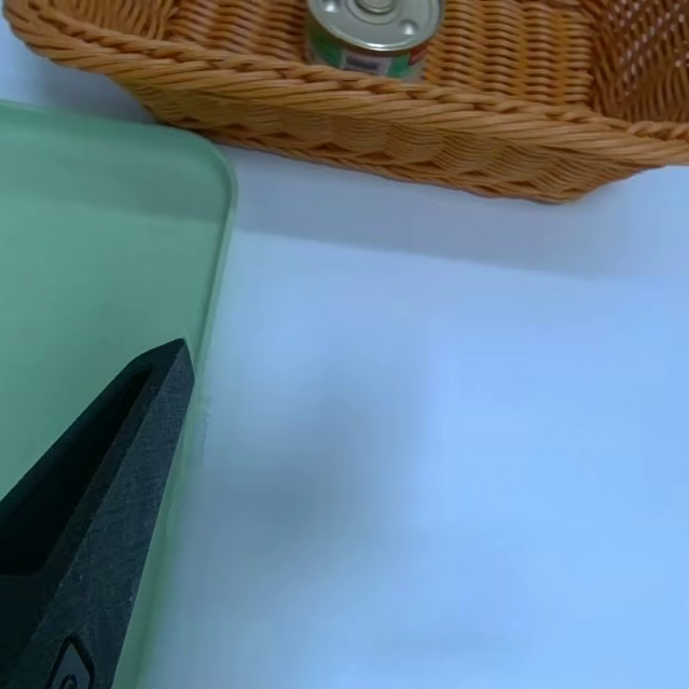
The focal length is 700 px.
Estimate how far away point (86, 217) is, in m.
0.315
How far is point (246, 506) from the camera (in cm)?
28.5
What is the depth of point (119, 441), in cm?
9.2
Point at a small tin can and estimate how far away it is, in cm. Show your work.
Location: (369, 36)
Edge pixels: (306, 40), (429, 40)
Span in pixels = 429 - 306 = 123 px
Actual span ≈ 5.7 cm
Distance = focal length × actual span / span in pixels = 700 × 5.7 / 123 = 32.4 cm
